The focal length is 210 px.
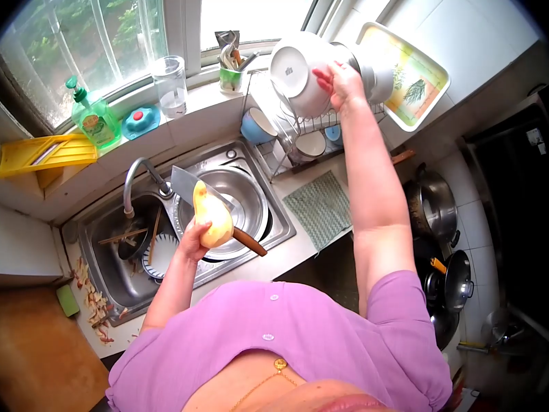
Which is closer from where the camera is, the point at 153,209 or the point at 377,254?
the point at 377,254

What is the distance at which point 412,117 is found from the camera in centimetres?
52.0

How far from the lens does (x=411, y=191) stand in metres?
0.745

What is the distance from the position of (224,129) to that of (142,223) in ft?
1.689

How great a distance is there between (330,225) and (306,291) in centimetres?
45.2

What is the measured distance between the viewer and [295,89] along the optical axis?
16.10 inches

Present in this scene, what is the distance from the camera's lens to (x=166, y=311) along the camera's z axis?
1.186 ft

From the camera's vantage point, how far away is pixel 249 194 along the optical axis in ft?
2.456

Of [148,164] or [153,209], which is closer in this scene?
[148,164]

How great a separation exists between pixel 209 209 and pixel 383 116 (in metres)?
0.665

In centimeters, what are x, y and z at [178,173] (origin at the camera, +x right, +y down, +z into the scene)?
(-24.0, -8.4, 48.5)

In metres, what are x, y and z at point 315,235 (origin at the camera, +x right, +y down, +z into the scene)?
(0.145, 0.103, 0.730)

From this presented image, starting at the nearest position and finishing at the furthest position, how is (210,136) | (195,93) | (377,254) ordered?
1. (377,254)
2. (195,93)
3. (210,136)

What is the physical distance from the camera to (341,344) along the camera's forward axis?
19.0 cm

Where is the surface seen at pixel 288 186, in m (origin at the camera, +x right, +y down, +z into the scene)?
(0.050, -0.071, 0.755)

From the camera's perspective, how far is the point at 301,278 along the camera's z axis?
3.969ft

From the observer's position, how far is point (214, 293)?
12.92 inches

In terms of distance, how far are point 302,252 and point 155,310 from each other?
49.9 centimetres

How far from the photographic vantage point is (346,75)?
0.308 metres

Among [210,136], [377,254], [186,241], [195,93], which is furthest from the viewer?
[210,136]

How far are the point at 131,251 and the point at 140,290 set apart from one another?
166mm

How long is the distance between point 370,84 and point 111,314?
1072mm

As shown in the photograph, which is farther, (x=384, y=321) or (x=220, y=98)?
(x=220, y=98)
